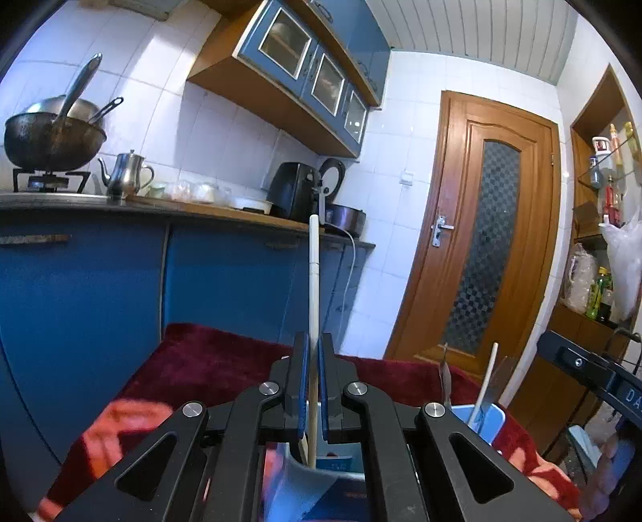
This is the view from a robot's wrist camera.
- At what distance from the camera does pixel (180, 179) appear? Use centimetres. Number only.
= 84.4
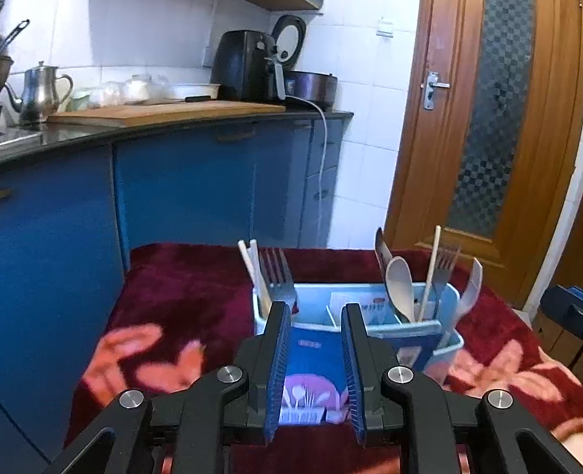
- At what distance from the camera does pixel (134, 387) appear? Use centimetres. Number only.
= 27.6
